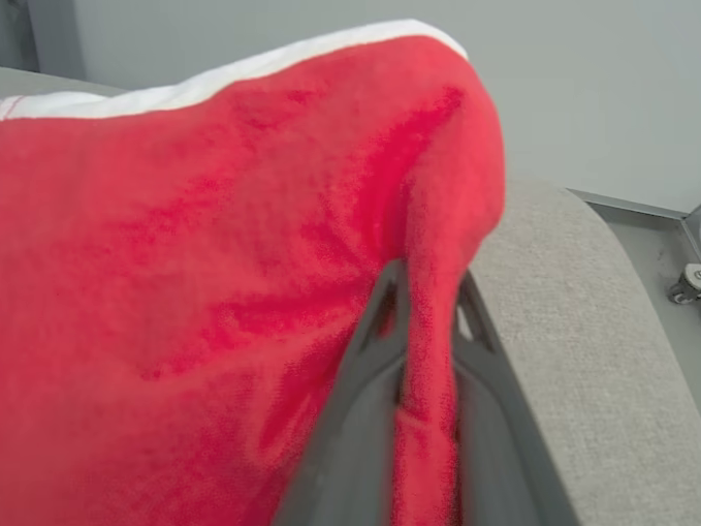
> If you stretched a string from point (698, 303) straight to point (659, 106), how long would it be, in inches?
about 14.7 in
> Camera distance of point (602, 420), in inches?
about 8.3 in
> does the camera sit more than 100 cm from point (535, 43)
nope
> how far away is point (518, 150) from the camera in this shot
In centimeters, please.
about 69.8 cm
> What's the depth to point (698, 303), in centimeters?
about 78.8 cm
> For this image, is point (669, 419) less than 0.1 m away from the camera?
nope
